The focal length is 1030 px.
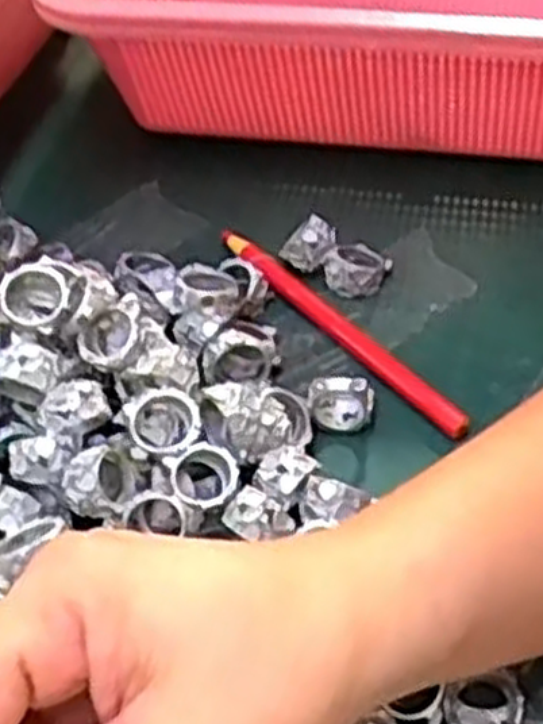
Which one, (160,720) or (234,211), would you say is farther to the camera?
(234,211)

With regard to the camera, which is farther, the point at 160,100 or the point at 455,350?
the point at 160,100

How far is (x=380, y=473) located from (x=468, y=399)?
1.81 inches

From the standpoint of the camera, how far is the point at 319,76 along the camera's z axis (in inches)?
16.83

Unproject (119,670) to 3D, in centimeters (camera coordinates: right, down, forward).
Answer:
(-3.1, 6.4, 22.0)

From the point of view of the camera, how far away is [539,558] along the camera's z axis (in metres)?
0.251

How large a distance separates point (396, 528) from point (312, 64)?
0.235m

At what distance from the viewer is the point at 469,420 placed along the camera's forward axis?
36.4 cm

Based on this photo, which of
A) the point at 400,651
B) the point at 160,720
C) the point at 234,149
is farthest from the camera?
the point at 234,149

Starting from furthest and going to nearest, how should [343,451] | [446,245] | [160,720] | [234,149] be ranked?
1. [234,149]
2. [446,245]
3. [343,451]
4. [160,720]

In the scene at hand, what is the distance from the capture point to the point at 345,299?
0.416 metres

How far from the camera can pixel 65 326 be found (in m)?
0.362

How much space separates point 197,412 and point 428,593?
0.127 metres

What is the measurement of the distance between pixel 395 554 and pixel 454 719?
0.079 m

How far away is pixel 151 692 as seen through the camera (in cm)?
21.5

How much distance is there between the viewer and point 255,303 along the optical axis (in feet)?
1.350

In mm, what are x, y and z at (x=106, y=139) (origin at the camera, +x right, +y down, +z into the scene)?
(-78, -105, 492)

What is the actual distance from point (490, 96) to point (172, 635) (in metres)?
0.282

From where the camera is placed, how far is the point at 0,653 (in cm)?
21.6

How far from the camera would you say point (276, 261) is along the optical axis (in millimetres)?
424

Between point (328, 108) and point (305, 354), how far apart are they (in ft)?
0.389

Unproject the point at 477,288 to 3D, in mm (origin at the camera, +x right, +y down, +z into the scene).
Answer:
(84, -30, 418)

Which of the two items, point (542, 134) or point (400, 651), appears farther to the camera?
point (542, 134)
